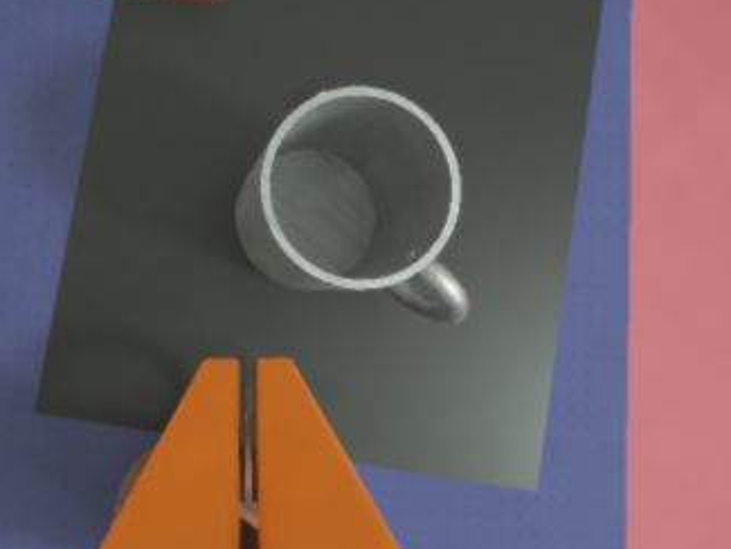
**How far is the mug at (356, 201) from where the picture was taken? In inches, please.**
The camera is separated from the mug at (356, 201) by 15.1in.

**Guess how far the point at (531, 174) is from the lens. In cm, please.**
The point at (531, 174) lies at roughly 41.3cm from the camera.

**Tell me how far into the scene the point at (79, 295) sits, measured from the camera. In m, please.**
The range from the camera to the point at (79, 295) is 0.352m.

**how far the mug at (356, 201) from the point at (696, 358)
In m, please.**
The point at (696, 358) lies at a distance from the mug at (356, 201) of about 1.247m.

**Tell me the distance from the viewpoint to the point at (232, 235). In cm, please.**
From where the picture was taken, the point at (232, 235) is about 37.2cm away.

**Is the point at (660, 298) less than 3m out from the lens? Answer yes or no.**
Yes.

